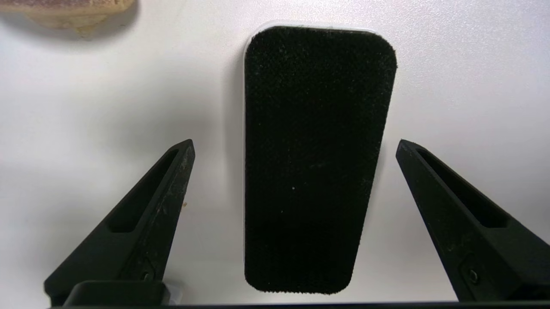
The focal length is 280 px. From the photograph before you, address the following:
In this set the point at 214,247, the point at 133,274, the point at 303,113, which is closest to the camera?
the point at 133,274

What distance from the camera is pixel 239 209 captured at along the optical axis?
0.169 metres

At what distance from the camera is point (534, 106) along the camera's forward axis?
139 mm

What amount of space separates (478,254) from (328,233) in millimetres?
64

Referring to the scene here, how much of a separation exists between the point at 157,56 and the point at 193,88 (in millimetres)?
22

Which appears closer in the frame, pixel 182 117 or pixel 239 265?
pixel 182 117

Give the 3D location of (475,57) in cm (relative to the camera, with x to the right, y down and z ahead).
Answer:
(9.6, -4.5, 13.0)

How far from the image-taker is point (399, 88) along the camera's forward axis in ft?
0.449

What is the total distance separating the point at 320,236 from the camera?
0.132m

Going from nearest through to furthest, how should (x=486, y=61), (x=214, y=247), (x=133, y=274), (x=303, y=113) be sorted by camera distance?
(x=133, y=274)
(x=303, y=113)
(x=486, y=61)
(x=214, y=247)

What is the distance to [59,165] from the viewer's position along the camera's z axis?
0.159m

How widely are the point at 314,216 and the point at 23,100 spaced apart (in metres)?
0.161

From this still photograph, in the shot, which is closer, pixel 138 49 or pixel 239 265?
pixel 138 49

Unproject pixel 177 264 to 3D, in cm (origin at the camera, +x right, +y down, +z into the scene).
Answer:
(-6.5, 7.6, 18.8)

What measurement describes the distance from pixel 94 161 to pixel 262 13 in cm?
12.3

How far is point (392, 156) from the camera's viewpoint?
15.1 cm

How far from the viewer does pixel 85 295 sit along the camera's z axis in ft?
0.183

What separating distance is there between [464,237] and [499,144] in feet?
0.324

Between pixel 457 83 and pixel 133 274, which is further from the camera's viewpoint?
pixel 457 83

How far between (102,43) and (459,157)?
193 mm

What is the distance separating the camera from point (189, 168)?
0.384ft

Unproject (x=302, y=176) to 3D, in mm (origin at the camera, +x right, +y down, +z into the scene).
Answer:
(13, 10, 119)

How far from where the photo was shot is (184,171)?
0.109 meters
